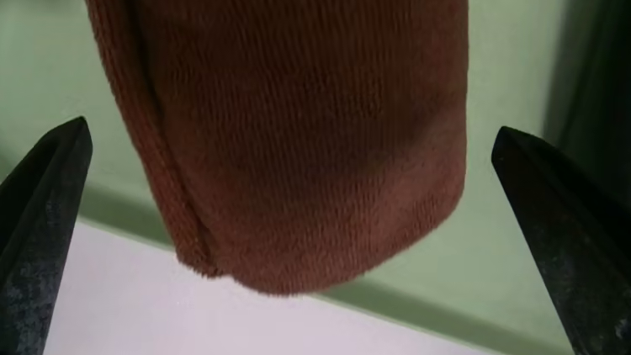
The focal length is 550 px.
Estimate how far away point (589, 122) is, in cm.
16.5
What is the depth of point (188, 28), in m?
0.098
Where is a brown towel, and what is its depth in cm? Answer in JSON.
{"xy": [283, 62], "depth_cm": 9.7}
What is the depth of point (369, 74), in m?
0.100
